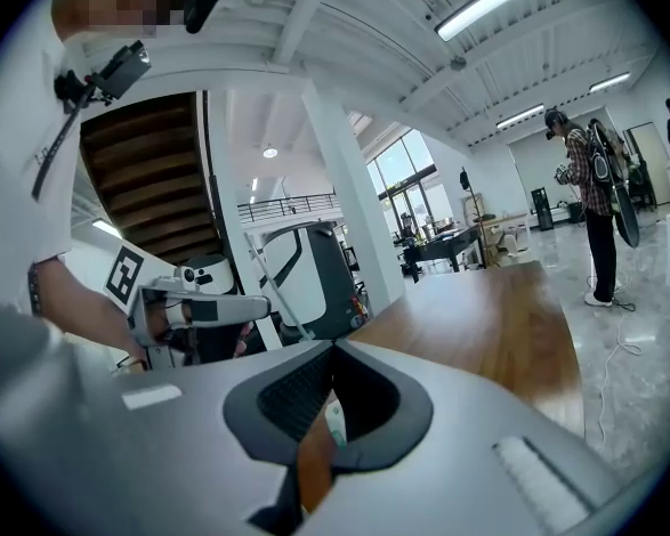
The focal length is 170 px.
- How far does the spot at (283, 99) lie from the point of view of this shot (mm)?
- Approximately 3274 millimetres.
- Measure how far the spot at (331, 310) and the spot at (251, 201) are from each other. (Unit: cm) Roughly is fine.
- Close to 673 centimetres.
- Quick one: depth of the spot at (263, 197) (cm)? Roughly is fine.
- Roughly 661 centimetres.
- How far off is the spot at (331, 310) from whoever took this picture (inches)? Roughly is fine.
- That's 57 inches.
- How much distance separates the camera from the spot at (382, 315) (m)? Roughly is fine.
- The depth is 0.66 metres.
